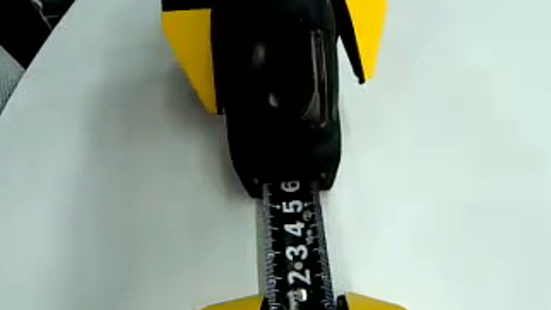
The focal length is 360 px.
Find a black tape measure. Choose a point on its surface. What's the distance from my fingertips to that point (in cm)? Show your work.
Where the fingertips would meet: at (315, 282), depth ≈ 12.5 cm
Black tape measure: at (296, 262), depth ≈ 12.3 cm
Forward = object depth - fingertip depth = 12.3 - 12.5 = -0.2 cm
Right of the fingertips ≈ -0.7 cm
Down from the fingertips ≈ -1.0 cm
Distance = √(forward² + right² + down²) = √((-0.2)² + (-0.7)² + (-1.0)²) = 1.2 cm
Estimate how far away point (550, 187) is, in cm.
15.7
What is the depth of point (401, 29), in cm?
25.0
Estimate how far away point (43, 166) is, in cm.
18.1
